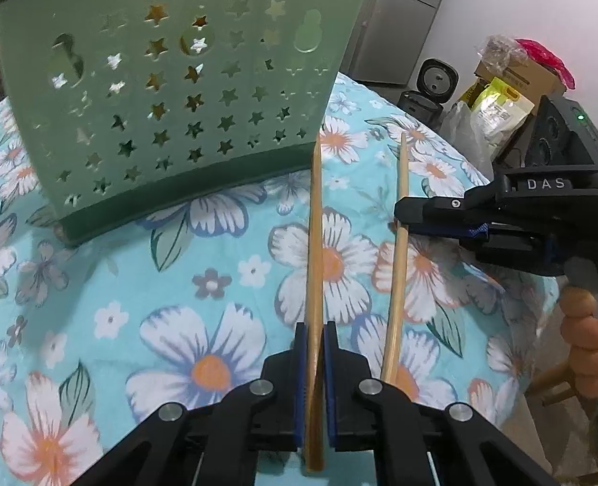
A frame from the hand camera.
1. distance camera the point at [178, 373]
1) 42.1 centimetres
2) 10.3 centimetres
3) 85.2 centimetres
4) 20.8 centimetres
2)
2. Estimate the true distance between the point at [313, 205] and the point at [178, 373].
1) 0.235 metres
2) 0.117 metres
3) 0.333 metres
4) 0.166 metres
2)
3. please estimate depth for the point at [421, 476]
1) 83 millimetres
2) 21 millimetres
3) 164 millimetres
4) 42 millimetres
4)
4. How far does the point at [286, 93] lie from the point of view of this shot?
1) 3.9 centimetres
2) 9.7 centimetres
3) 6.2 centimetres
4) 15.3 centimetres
4)
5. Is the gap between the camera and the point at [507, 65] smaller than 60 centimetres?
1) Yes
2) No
2)
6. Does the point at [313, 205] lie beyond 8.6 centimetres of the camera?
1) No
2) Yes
2)
